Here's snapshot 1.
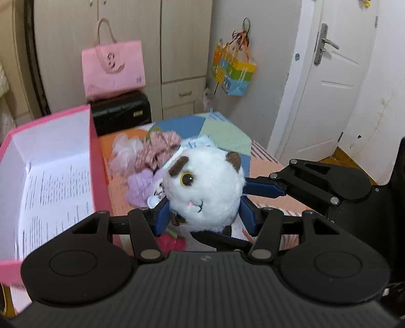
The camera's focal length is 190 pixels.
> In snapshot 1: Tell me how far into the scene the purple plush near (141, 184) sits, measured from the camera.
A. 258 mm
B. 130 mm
A. 258 mm
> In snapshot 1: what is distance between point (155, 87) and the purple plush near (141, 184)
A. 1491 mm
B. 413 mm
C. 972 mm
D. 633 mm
C. 972 mm
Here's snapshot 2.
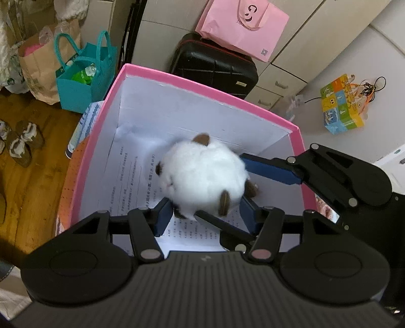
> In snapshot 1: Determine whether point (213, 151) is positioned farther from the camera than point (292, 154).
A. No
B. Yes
A. No
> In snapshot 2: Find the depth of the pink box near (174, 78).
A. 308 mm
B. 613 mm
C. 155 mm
C. 155 mm
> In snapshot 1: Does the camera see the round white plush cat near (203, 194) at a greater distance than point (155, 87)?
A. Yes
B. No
B. No
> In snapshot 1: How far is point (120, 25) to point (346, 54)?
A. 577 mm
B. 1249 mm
B. 1249 mm
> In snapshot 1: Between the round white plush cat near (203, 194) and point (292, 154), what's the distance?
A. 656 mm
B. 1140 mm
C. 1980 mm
B. 1140 mm
